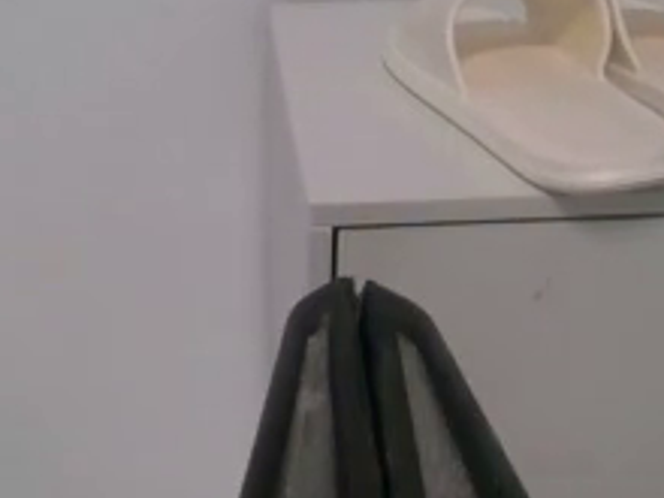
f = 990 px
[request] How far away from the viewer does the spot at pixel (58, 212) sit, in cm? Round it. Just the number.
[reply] 56
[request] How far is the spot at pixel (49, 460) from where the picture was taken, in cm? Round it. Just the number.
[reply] 64
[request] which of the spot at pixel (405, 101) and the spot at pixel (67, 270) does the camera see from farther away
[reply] spot at pixel (67, 270)
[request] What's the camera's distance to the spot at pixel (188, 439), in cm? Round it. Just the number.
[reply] 64
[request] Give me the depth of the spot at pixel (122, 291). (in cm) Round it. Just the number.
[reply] 59
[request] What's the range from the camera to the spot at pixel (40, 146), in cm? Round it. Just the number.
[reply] 54
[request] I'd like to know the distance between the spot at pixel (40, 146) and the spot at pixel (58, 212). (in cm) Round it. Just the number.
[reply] 4
